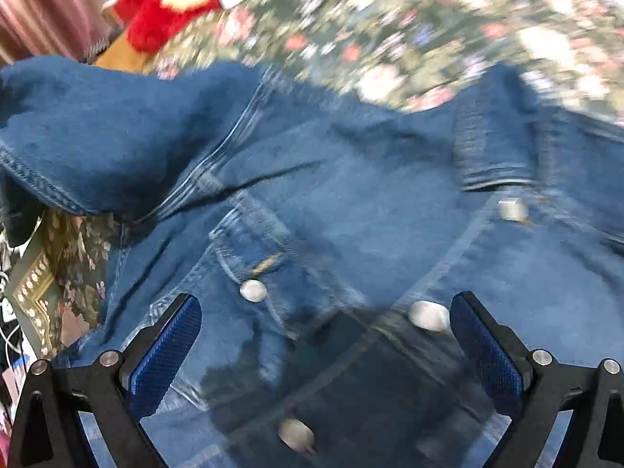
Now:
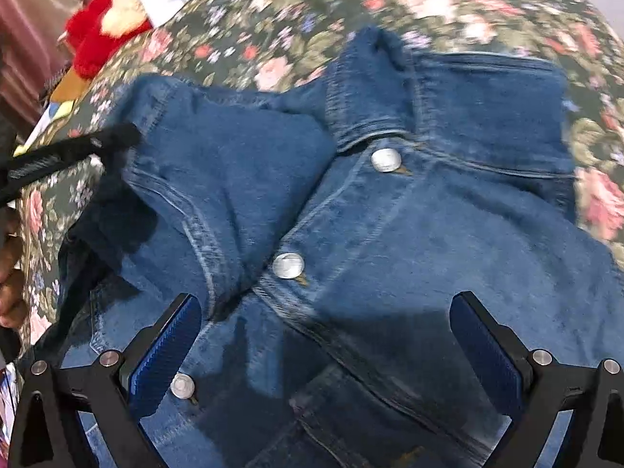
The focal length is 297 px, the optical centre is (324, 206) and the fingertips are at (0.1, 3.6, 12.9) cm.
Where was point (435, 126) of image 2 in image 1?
[560, 184]
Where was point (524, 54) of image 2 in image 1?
out of view
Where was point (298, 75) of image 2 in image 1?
[411, 91]
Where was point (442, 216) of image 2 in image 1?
[558, 273]
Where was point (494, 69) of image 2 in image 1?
[615, 139]
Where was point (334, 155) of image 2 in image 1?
[457, 192]
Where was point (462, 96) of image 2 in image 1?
[586, 158]
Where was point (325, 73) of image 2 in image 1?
[456, 100]
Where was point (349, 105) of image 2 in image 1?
[484, 145]
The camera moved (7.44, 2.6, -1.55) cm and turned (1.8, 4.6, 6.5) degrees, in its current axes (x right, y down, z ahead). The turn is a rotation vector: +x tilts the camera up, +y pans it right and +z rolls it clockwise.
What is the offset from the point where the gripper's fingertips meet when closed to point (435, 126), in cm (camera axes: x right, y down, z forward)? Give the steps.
Match in image 1: (560, 184)
Lens distortion: too large to triangulate
Depth by eye: about 19.0 cm
Right of the camera: about 7.7 cm
Down from the camera: about -5.5 cm
Offset = (right, down, depth) - fingertips = (7.7, -5.5, 19.0) - (0.1, 3.6, 12.9) = (7.6, -9.1, 6.1) cm
Between the fingers? no
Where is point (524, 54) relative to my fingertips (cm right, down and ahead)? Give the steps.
Match in image 1: out of view, so can't triangulate
Depth by eye: about 18.3 cm
Right of the camera: about 16.9 cm
Down from the camera: about -12.8 cm
Offset = (right, down, depth) - fingertips = (16.9, -12.8, 18.3) - (0.1, 3.6, 12.9) = (16.8, -16.4, 5.4) cm
Between the fingers? no
